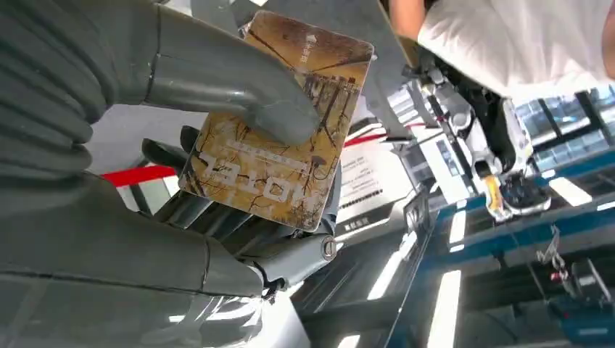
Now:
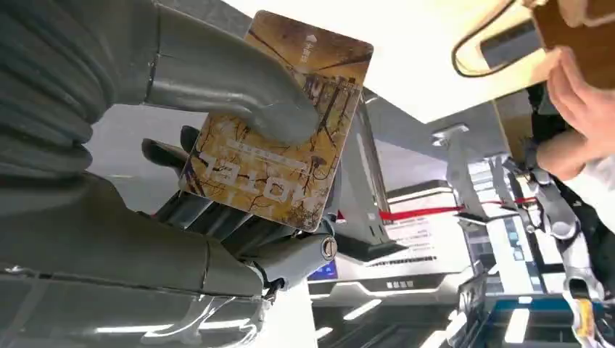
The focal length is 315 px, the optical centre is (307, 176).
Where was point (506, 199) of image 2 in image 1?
[428, 119]
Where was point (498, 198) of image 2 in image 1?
[421, 119]
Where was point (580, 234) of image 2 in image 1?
[475, 121]
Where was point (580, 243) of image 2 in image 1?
[477, 128]
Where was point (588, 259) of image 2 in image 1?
[485, 140]
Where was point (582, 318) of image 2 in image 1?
[491, 195]
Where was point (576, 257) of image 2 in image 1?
[476, 141]
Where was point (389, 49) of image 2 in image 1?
out of view
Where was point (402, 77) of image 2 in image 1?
out of view
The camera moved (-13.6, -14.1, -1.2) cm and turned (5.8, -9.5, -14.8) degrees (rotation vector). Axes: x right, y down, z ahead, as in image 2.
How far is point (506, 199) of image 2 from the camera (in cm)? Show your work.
Same point in image 1: (428, 119)
Lens distortion: small
With the camera's turn undone = (428, 119) rotated by (-5.8, 9.5, 14.8) degrees = (498, 190)
Disparity in y = 190 - 199 = -9 px, too small to triangulate
Depth by eye: about 503.6 cm
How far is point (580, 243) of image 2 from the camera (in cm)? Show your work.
Same point in image 1: (477, 128)
Lens distortion: small
With the camera's turn undone = (477, 128) rotated by (-5.8, 9.5, 14.8) degrees = (554, 213)
Disparity in y = 213 - 243 = -30 px
Pixels from centre = 213 - 176 = 37 px
Depth = (focal length * move down - pixels from centre * move ahead) / disparity = (315 * (-14.1) - 37 * (-1.2)) / (-30) = (-4441.5 - (-44.4)) / (-30) = -4397.1 / (-30) = 146.6 cm
